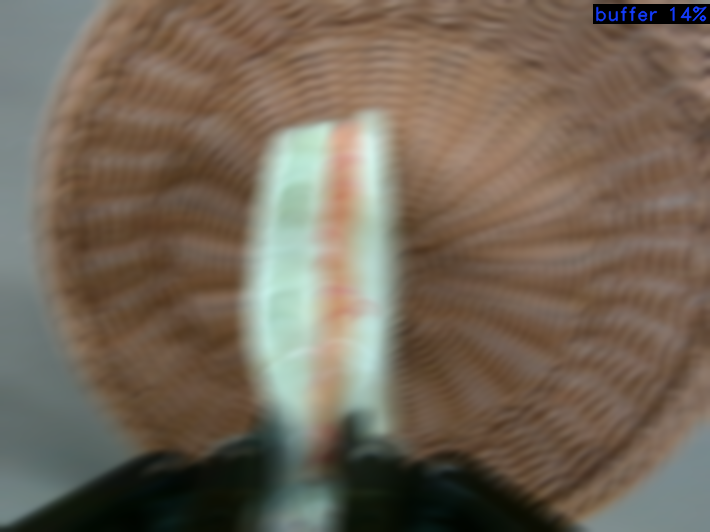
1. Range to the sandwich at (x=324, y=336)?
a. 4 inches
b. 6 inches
b
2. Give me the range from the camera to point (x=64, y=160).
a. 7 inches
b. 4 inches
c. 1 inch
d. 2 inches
a
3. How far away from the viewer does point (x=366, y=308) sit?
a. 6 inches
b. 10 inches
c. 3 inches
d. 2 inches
a
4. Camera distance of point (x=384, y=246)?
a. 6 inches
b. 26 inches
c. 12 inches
a
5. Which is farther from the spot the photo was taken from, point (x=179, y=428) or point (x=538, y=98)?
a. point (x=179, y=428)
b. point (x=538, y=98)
a
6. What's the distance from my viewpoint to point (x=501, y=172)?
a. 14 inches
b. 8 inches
b
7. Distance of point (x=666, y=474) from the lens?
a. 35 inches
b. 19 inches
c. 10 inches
c
